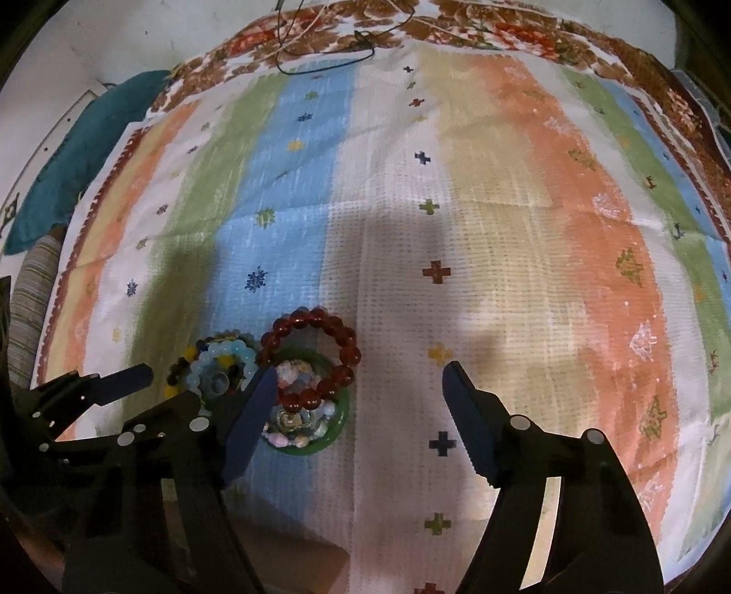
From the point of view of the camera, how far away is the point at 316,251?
0.214 metres

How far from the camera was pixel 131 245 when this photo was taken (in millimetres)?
270

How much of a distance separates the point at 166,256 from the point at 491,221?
31.7 cm

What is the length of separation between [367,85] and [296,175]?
19.5 cm

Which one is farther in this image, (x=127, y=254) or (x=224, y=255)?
(x=127, y=254)

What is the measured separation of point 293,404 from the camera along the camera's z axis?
161 millimetres

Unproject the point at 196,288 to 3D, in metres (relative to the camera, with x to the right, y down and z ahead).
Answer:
(-0.155, -0.010, 0.225)

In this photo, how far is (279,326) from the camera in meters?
0.186

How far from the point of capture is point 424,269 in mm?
194

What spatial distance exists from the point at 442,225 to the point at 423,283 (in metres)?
0.052

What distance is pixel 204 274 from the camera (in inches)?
9.01

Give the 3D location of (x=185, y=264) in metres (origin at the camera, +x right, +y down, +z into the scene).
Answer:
(-0.180, -0.034, 0.238)

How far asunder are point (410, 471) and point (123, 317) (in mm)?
319

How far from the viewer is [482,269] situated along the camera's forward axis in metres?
0.186

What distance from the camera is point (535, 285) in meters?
0.175

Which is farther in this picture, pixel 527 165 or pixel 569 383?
pixel 527 165

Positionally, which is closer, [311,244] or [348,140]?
[311,244]

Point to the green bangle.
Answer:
[342,411]

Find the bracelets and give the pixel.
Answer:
(214, 360)
